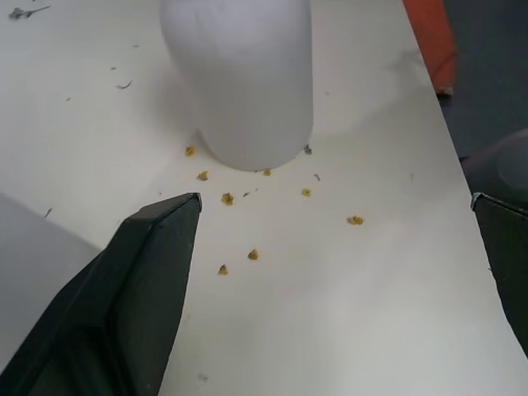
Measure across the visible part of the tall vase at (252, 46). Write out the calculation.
Real size ~ 7.1 cm
Endpoints: (168, 48), (311, 45)
Size in the image = sqrt((311 - 168)**2 + (48 - 45)**2) = 143 px
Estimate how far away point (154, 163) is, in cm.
27.4
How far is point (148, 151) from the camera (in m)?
0.279
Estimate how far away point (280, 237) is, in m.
0.240
